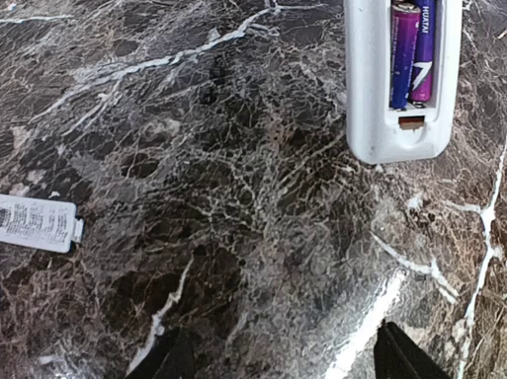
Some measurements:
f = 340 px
from the fingertips, is the small white battery cover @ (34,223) under 5 cm away
Answer yes or no.
No.
how far do I still have to push forward to be even with the purple battery @ (425,50)
Measure in cm. Answer in a sentence.
Along where the gripper points, the separation between its tips and the purple battery @ (425,50) is 6.4 cm.
With depth held fixed, what translation aligns the gripper with the purple battery @ (425,50)? Measure in cm. Answer in a sentence.
In the wrist camera view, aligning the jaws with the purple battery @ (425,50) takes a move of 5.5 cm to the right and 7.9 cm up.
